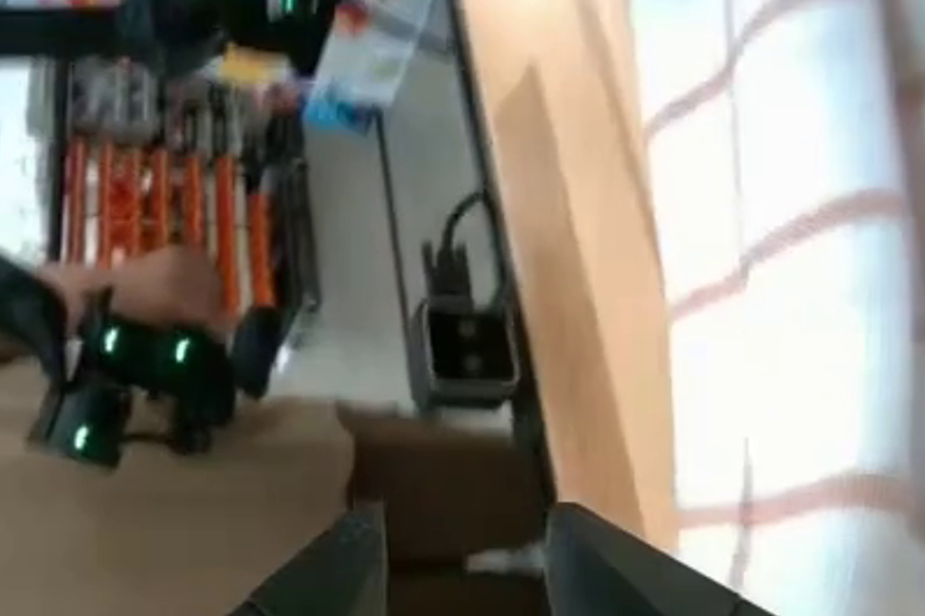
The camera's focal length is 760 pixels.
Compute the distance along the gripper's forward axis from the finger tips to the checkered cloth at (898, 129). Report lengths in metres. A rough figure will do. About 0.10 m.
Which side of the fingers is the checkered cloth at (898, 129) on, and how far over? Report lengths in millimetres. Roughly 111 mm to the right.
